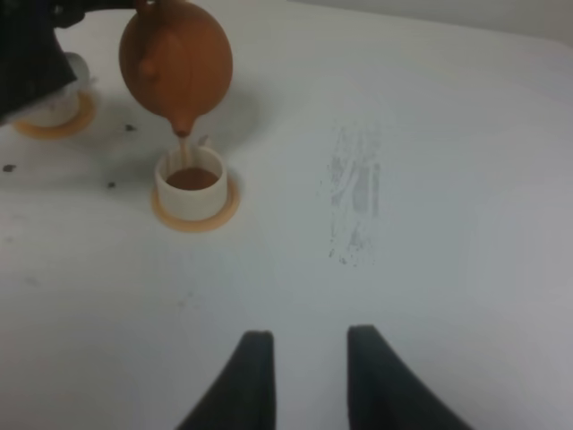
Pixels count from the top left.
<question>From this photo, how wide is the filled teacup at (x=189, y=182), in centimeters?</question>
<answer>Somewhere near 5.6 cm.</answer>
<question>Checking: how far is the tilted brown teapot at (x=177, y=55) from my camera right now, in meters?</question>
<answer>Estimated at 0.356 m.</answer>
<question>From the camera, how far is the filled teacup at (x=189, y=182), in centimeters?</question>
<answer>Around 45.4 cm.</answer>
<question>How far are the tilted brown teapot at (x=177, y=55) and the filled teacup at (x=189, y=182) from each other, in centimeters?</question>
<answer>That's roughly 12.5 cm.</answer>
